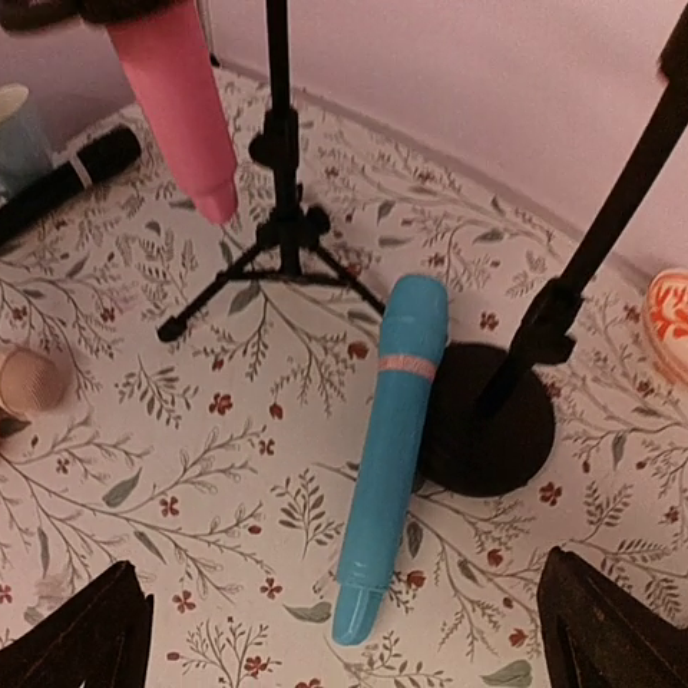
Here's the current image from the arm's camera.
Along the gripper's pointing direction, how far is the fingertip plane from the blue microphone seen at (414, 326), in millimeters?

214

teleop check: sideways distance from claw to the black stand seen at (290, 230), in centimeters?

left: 3.2

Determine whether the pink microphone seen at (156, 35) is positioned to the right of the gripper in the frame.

No

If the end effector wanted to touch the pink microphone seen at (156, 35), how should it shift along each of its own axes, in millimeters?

left: 63, up: 124 and forward: 106

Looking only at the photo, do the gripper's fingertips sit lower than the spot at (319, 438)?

Yes

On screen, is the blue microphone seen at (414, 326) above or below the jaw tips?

Above

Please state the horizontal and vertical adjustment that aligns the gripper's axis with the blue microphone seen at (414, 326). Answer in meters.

right: 0.047 and down: 0.033

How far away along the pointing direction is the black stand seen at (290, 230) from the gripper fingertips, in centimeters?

25.8

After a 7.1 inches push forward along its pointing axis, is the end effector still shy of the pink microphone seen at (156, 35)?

No

